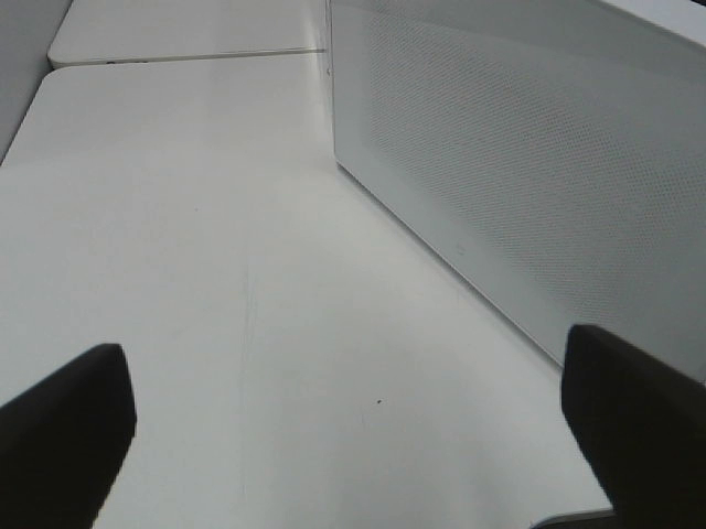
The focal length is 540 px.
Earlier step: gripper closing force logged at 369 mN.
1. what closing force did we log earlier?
369 mN
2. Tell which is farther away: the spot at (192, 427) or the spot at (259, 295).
the spot at (259, 295)
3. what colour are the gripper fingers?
Black
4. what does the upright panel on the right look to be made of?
Perforated sheet, probably metal
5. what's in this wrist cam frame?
A mostly empty pale surface with a few small marks, an upright grey panel with a fine dotted texture on the right, and dark gripper fingers at the lower edges.
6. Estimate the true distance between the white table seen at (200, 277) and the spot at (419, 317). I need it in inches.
7.4 in
